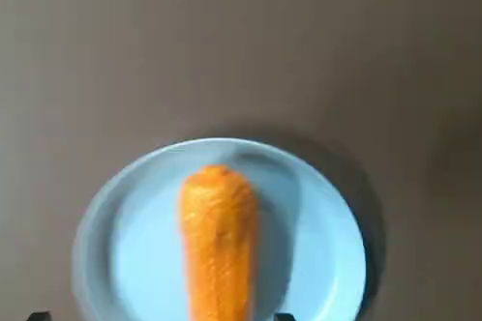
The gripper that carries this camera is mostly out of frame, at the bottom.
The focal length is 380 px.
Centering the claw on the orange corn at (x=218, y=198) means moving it 1.0 inches right and 1.6 inches up.
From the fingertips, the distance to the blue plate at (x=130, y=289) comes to 5.1 inches.
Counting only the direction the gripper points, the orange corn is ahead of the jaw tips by 2.3 inches.
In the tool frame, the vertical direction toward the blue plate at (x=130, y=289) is down.
